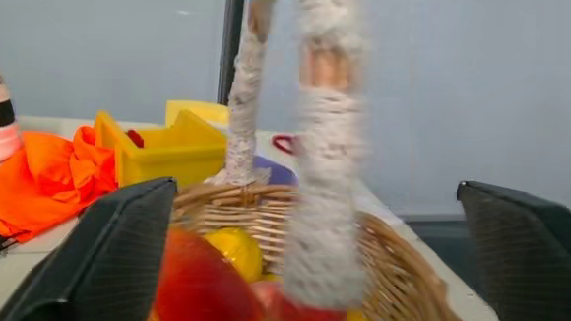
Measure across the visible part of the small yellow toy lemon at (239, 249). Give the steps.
Real size: about 4.0 cm
Endpoints: (220, 230), (261, 271)
Size in the image = sqrt((261 - 220)^2 + (271 - 230)^2) = 58 px
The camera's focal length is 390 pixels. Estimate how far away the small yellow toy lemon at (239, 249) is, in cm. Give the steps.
Depth = focal length * real size / size in the image = 390 * 4.0 / 58 = 26.9 cm
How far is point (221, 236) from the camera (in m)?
0.27
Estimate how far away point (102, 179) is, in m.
0.42
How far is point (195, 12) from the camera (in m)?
0.84
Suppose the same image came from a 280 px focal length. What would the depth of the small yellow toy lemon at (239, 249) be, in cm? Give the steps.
Depth = focal length * real size / size in the image = 280 * 4.0 / 58 = 19.3 cm
